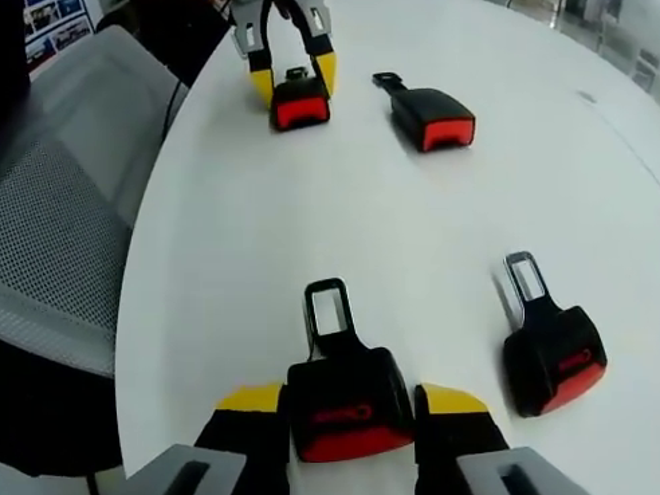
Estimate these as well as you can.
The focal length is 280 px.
camera depth of point (187,393) ... 5.2 inches
camera proximity point (234,290) vs point (475,366) ... Point (475,366)
estimated depth of point (267,354) ... 5.5 inches
further back: point (285,168) or point (456,189) ... Point (285,168)
sensor-to-point (260,98) distance ... 11.7 inches
